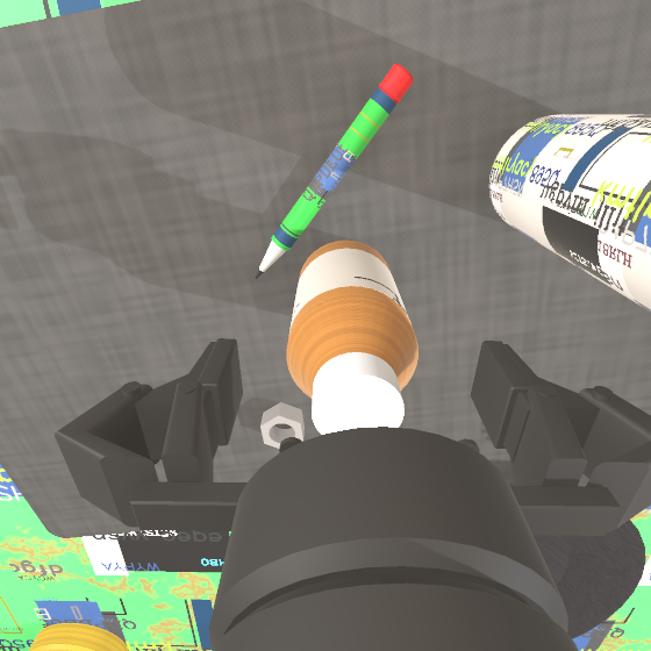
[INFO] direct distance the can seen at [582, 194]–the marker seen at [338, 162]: 10.3 centimeters.
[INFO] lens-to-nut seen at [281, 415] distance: 25.6 centimeters.
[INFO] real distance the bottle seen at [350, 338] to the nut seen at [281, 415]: 13.1 centimeters.
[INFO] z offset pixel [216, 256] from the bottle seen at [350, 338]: 8.1 centimeters.
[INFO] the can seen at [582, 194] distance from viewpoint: 12.6 centimeters.
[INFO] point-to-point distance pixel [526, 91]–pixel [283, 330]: 16.9 centimeters.
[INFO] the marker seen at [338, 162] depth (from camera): 18.9 centimeters.
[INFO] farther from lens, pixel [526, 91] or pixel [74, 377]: Pixel [74, 377].
